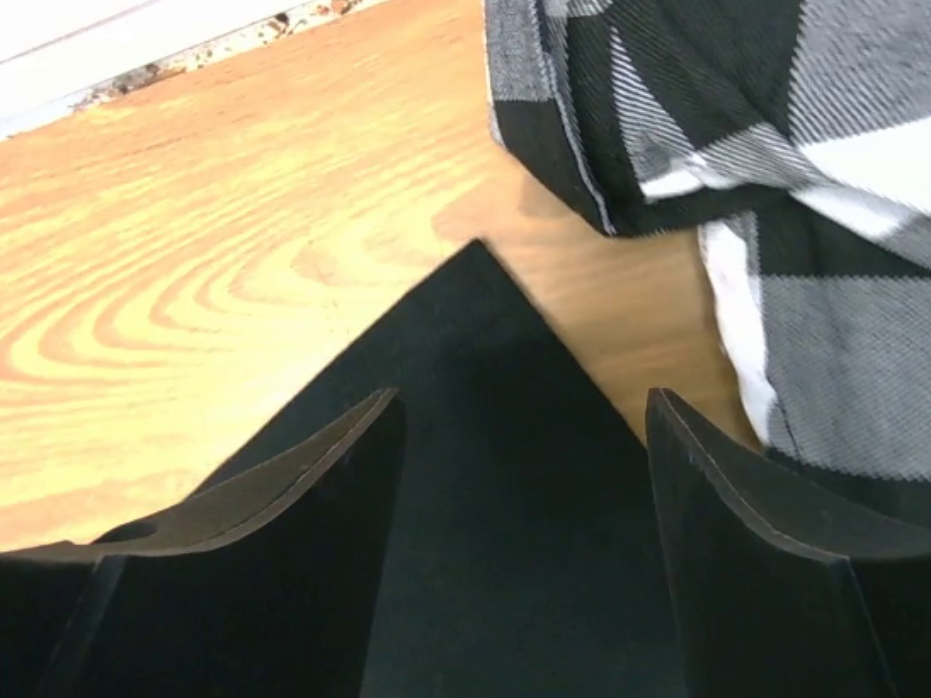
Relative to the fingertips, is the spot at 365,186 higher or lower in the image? Higher
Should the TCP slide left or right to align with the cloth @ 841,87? Right
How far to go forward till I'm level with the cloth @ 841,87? About 2.3 centimeters
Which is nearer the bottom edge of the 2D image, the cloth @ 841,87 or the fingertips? The fingertips
